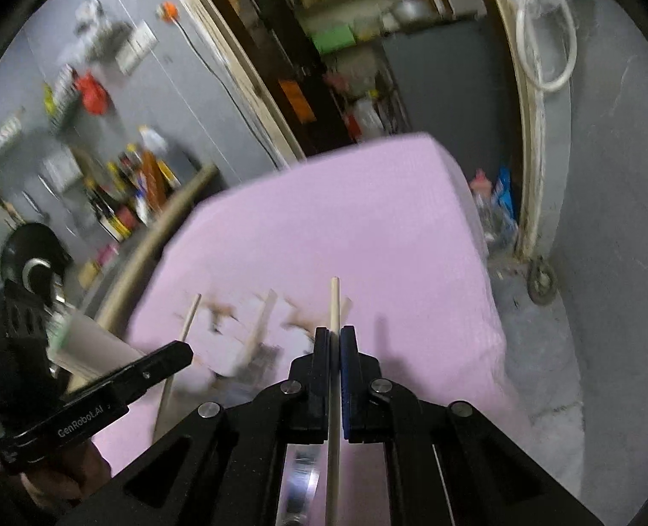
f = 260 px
(1) camera distance: the spot at pixel [320, 315] less than the cloth at [370, 220]?
Solution: yes
(2) camera distance: the spot at pixel [324, 278] less than the spot at pixel [550, 318]?
Solution: yes
(3) camera distance: the spot at pixel [465, 356] less than the spot at pixel [136, 319]?
Solution: yes
(4) camera distance: the spot at pixel [366, 335] less than the spot at pixel [364, 97]?
Solution: yes
(5) What's the distance between the cloth at [370, 220] and the spot at pixel [136, 319]? Reply in plain English.
Solution: Roughly 15.1 inches in a straight line.
